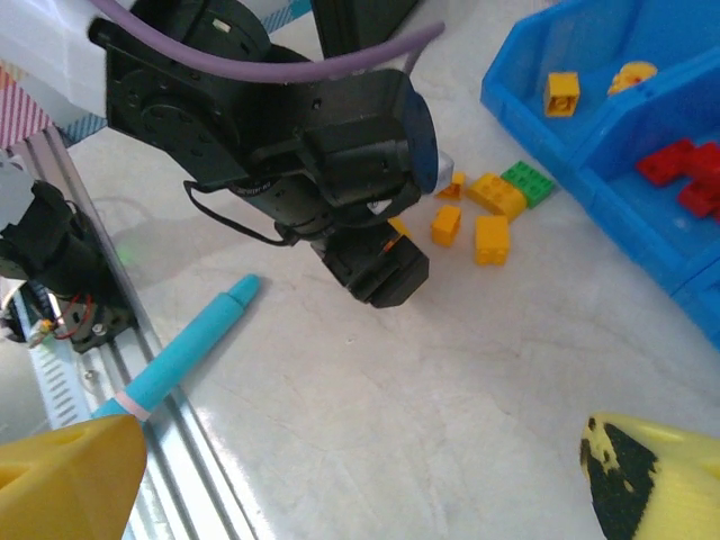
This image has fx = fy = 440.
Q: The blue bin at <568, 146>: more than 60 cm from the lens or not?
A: no
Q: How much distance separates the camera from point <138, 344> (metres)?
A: 0.48 m
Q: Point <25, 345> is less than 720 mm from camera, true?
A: yes
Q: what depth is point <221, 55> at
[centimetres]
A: 21 cm
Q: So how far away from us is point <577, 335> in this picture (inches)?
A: 16 in
